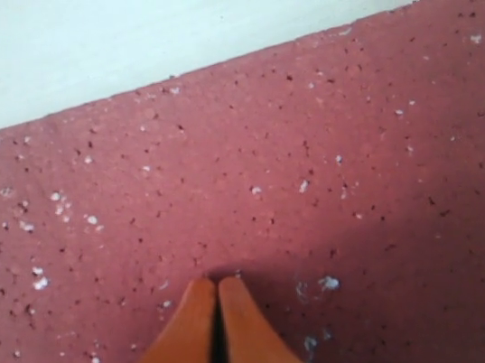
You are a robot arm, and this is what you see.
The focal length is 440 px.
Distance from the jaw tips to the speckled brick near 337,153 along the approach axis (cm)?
2.0 centimeters.
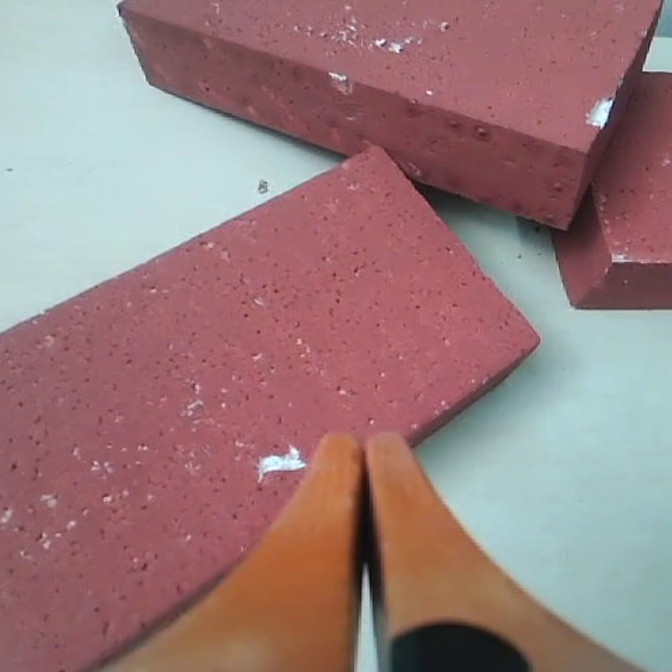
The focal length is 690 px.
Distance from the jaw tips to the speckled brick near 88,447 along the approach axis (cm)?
10.9 centimeters.
